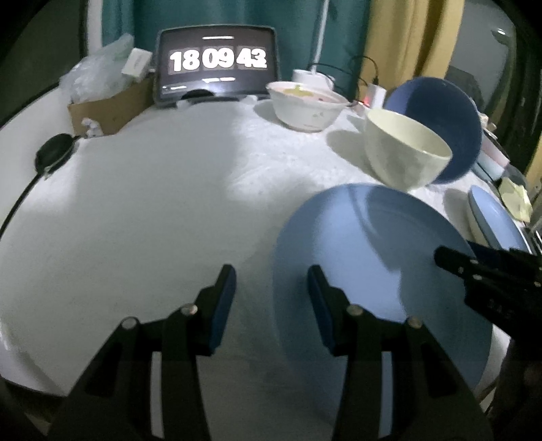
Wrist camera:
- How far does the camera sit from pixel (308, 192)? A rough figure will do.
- 19 centimeters.
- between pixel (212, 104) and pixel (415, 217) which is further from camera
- Pixel (212, 104).
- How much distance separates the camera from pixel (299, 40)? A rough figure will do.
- 32 centimeters.
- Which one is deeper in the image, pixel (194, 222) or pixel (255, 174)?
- Pixel (255, 174).
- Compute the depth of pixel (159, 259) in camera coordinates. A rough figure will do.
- 13 centimeters.
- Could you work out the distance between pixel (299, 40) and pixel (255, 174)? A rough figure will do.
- 37 centimeters.
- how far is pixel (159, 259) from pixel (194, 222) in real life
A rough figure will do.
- 4 centimeters.
